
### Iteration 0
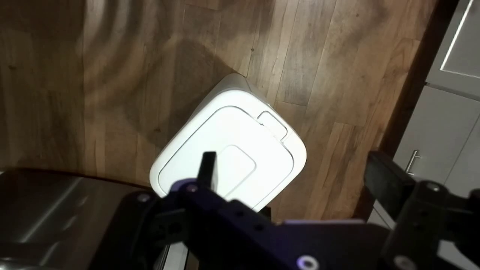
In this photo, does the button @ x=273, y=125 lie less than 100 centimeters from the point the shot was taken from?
Yes.
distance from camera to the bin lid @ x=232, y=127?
Approx. 68.9 centimeters.
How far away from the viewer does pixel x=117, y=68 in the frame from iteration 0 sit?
Approx. 119.0 centimeters.
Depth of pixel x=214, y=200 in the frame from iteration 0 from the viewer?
Approx. 10.5 centimeters.

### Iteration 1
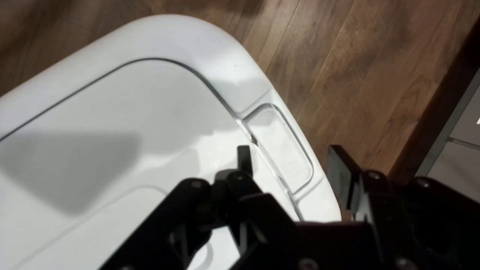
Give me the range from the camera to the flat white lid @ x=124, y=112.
Approx. 21.7 centimeters.
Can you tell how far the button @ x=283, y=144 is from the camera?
Approx. 24.7 centimeters.
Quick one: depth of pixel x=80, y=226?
Approx. 22.7 centimeters.
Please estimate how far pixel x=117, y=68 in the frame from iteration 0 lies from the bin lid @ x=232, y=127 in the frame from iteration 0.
Approx. 76.5 centimeters.
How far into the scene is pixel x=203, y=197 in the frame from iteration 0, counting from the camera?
Approx. 10.9 centimeters.
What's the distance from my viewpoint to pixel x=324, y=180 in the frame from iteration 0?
Approx. 140.1 centimeters.
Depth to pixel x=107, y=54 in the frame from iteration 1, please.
Approx. 21.5 centimeters.
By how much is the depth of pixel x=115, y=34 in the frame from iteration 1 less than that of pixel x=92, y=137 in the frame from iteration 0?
107.8 centimeters.
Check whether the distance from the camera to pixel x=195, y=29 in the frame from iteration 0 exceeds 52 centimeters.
Yes.
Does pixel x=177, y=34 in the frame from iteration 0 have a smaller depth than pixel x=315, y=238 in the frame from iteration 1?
No.
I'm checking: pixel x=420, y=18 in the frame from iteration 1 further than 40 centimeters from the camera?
Yes.
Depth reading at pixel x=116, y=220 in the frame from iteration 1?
Approx. 23.0 centimeters.
